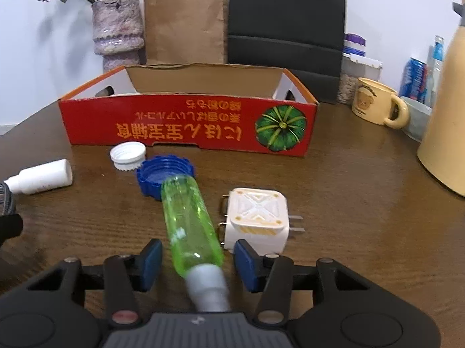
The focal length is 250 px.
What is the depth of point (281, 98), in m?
0.396
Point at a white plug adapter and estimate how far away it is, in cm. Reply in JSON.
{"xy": [257, 219], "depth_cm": 15.8}
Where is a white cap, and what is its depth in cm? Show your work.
Location: (127, 154)
Edge pixels: (110, 159), (145, 154)
Apparent span = √((145 - 110)² + (159 - 154)²) = 35 px
Real span ≈ 3.9 cm
Depth = focal length × real span / apparent span = 250 × 3.9 / 35 = 27.9 cm
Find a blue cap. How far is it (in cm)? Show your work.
Location: (153, 177)
Edge pixels: (140, 188), (185, 158)
Apparent span = √((185 - 140)² + (188 - 158)²) = 54 px
Real span ≈ 5.1 cm
Depth = focal length × real span / apparent span = 250 × 5.1 / 54 = 23.6 cm
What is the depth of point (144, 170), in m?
0.230
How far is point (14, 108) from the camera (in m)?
0.817
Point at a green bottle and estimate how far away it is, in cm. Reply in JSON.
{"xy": [190, 225], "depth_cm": 14.0}
